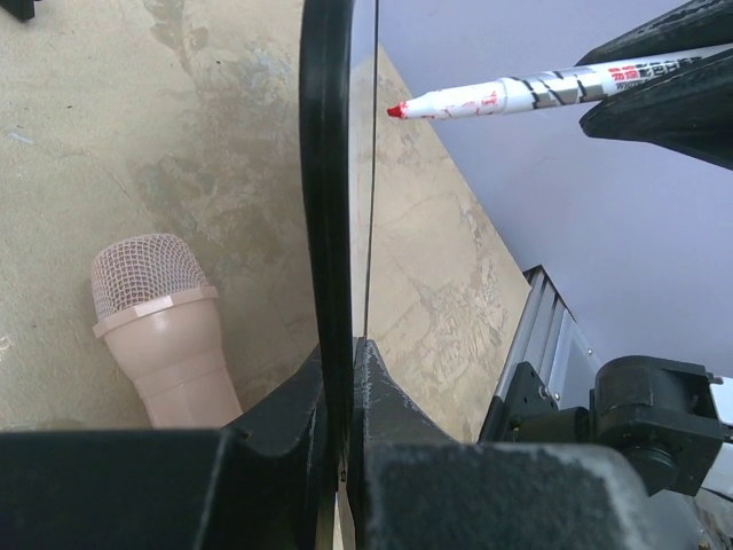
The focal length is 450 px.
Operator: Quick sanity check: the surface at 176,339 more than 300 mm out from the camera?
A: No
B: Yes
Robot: A: No
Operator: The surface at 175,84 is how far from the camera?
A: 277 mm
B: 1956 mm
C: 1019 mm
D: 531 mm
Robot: A: 277 mm
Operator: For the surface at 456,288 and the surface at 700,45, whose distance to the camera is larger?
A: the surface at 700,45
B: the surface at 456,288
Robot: B: the surface at 456,288
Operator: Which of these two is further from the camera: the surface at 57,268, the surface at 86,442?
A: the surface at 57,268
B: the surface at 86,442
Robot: A: the surface at 57,268
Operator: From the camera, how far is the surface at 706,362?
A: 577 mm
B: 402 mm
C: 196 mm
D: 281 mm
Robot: A: 577 mm
